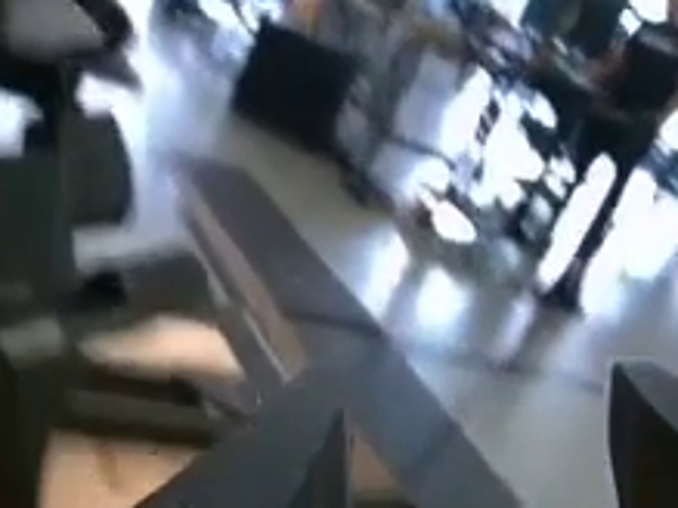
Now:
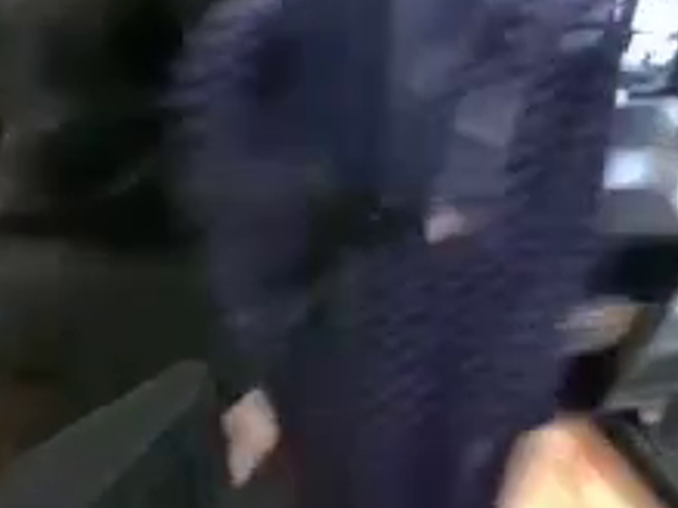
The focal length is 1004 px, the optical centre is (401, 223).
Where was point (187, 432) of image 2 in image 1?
on the gripper
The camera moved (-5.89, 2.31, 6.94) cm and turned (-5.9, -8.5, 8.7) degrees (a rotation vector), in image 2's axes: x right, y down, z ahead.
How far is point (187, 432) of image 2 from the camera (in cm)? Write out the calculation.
Match in image 1: it moves with the camera, so can't triangulate
Depth by eye ≈ 9.1 cm
